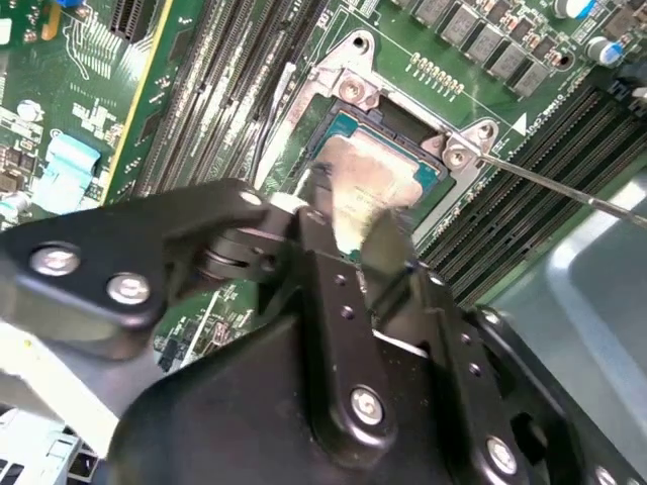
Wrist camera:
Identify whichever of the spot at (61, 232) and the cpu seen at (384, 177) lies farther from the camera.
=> The cpu seen at (384, 177)
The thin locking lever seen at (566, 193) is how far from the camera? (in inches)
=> 4.3 in
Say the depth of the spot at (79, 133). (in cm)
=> 15.3 cm
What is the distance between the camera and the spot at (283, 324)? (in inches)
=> 3.1 in
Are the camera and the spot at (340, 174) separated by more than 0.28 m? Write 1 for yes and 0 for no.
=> 0
